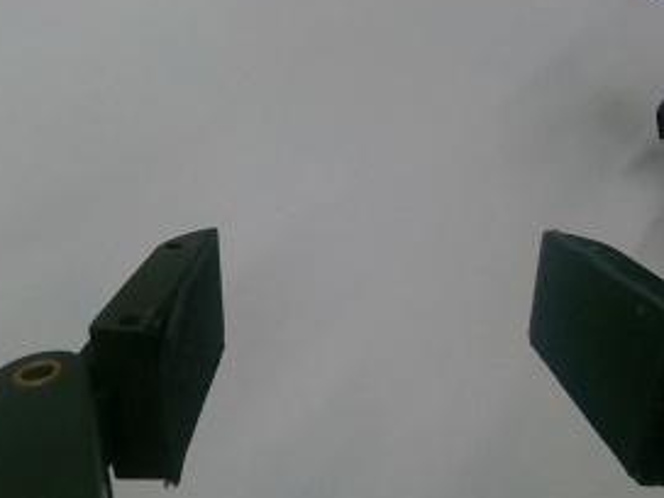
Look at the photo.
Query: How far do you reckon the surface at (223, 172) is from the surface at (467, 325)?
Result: The surface at (223, 172) and the surface at (467, 325) are 12.8 cm apart.
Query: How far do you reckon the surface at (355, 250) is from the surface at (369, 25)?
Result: The surface at (355, 250) and the surface at (369, 25) are 16.6 cm apart.
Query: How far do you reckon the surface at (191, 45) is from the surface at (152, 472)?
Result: The surface at (191, 45) and the surface at (152, 472) are 25.7 cm apart.
